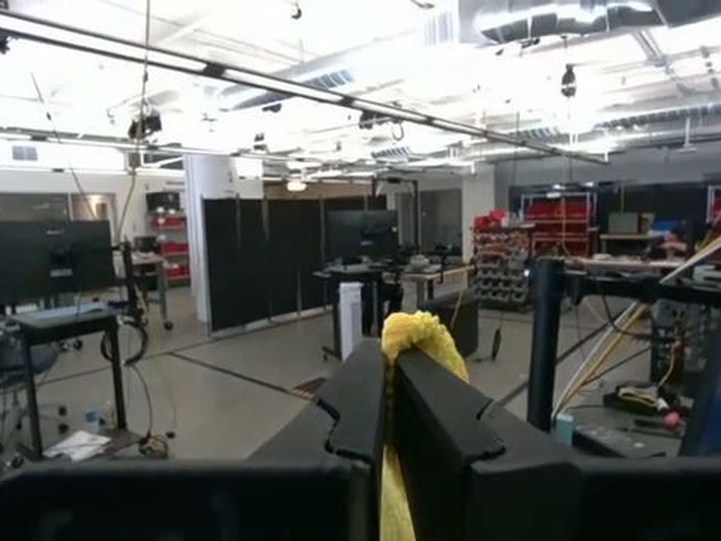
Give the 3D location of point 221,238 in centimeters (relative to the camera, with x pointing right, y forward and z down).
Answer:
(-172.0, 593.5, -39.7)

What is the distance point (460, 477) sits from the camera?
6.1 centimetres

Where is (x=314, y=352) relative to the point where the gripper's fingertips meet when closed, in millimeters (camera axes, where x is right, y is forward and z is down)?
(-503, 5067, 854)

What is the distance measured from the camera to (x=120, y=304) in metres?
2.957

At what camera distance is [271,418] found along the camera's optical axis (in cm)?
362.8

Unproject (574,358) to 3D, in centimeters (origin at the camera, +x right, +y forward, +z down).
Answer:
(197.1, 455.0, 81.4)

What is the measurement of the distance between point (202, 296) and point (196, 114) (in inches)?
88.41

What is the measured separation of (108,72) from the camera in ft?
15.460

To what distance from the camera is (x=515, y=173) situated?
6126 mm

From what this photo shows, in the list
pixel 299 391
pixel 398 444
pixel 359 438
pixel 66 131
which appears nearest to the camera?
pixel 359 438

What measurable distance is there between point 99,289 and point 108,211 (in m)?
3.494

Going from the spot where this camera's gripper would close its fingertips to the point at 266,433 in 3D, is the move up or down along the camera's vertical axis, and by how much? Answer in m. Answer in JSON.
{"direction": "down", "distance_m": 1.126}

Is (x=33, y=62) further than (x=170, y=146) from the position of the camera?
No

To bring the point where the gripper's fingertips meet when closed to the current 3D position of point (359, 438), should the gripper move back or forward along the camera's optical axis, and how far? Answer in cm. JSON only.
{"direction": "back", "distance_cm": 4.6}

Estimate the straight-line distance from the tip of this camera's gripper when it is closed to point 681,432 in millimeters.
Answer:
1228

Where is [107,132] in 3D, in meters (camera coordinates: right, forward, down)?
(-2.993, 5.607, -1.622)

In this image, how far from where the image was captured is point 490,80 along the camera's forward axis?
5.550m

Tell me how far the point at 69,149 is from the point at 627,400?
6.190 m

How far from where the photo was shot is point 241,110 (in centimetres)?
560.5

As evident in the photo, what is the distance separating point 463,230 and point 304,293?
89.67 inches

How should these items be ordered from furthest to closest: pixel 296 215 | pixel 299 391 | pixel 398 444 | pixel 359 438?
pixel 296 215 > pixel 299 391 > pixel 398 444 > pixel 359 438

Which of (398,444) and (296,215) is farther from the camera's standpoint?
(296,215)

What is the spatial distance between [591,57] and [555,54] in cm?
42.2

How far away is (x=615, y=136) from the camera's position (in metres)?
5.864

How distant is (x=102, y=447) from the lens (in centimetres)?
291.9

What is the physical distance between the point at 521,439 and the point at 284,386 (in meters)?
4.338
